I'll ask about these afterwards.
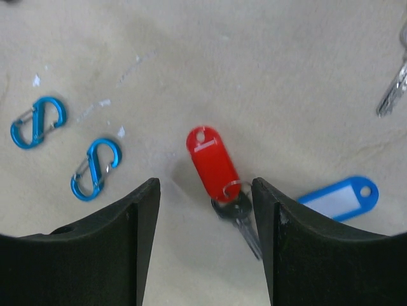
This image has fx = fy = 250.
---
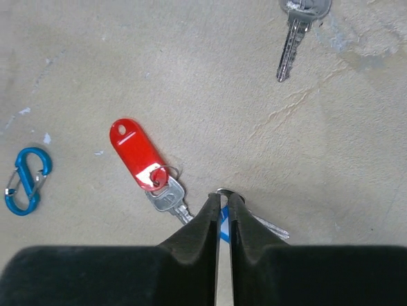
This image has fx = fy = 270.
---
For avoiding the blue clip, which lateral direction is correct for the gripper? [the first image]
right

